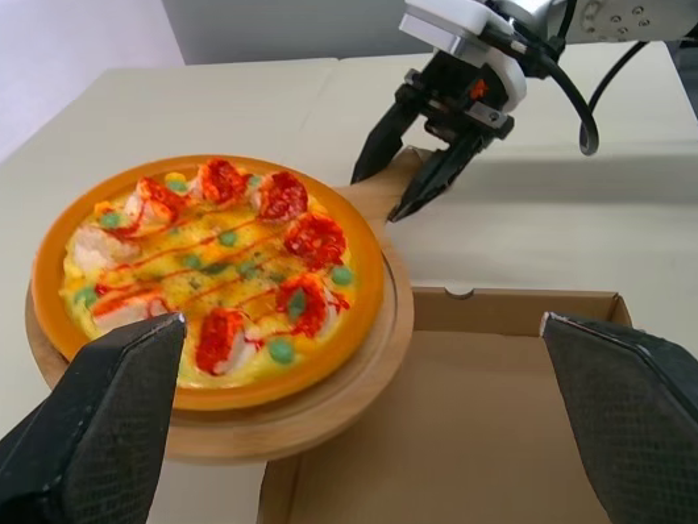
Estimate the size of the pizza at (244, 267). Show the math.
True size ~ 12.8 cm
Edge pixels: (69, 314), (347, 240)
Size in the image = sqrt((347 - 69)**2 + (314 - 240)**2) = 288 px
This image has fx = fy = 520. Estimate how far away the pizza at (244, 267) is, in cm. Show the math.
Depth = focal length * true size / size in the image = 520 * 12.8 / 288 = 23.1 cm
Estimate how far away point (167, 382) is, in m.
0.089
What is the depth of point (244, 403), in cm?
19.5
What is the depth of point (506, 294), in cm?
31.0
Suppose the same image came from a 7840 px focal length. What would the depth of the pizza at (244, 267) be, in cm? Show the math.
Depth = focal length * true size / size in the image = 7840 * 12.8 / 288 = 348.4 cm
